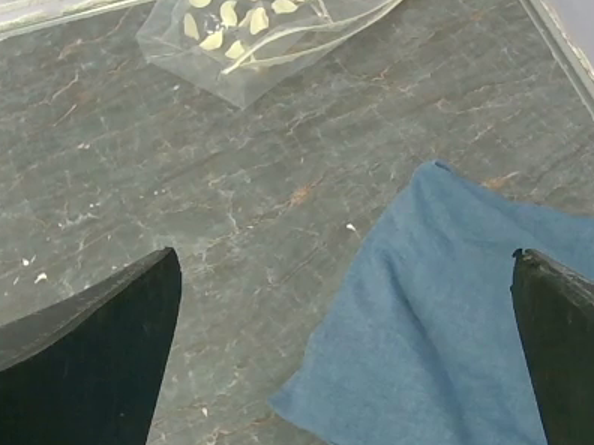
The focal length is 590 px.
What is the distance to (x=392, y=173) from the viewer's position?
0.504 m

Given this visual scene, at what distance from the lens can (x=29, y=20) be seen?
28.48 inches

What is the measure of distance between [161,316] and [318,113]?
438mm

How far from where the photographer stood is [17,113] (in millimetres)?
642

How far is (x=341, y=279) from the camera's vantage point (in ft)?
1.512

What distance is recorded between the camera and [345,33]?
604mm

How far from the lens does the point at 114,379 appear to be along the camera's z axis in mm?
114

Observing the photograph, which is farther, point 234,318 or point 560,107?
point 560,107

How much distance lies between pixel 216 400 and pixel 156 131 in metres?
0.278

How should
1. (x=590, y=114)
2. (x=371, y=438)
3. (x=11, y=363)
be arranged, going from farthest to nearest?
(x=590, y=114) → (x=371, y=438) → (x=11, y=363)

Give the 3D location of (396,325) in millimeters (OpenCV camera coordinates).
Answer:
(67, 68, 387)

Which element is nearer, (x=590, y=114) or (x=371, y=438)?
(x=371, y=438)

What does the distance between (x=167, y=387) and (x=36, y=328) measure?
36.5 cm

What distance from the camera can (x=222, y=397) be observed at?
43.3 cm

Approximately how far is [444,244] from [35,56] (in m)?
0.533

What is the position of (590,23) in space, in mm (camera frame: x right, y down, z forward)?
(275, -187, 515)

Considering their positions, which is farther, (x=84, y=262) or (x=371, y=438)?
(x=84, y=262)

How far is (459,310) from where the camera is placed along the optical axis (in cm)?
39.2

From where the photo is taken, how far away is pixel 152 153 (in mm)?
571

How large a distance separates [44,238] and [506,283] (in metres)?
0.398

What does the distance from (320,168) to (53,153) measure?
273 millimetres

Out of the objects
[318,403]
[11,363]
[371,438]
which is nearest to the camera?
[11,363]

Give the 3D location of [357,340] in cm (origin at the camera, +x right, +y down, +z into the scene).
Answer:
(4.1, 7.9, 39.5)
